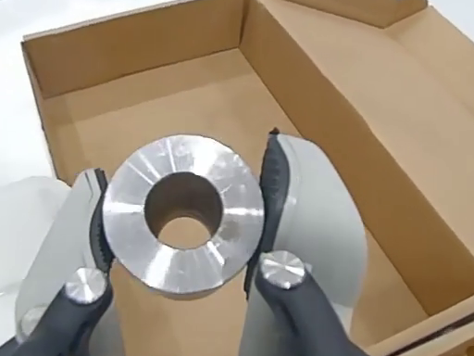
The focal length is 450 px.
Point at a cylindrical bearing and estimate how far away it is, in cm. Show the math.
Location: (171, 164)
Edge pixels: (132, 274), (235, 153)
Size in pixels = √((235 − 132)² + (274 − 153)²) = 159 px
Real size ≈ 4.0 cm
Distance from the camera = focal length × real size ÷ size in pixels = 450 × 4.0 ÷ 159 = 11.3 cm
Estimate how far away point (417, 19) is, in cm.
50.8
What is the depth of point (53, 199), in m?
0.248
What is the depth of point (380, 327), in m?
0.293
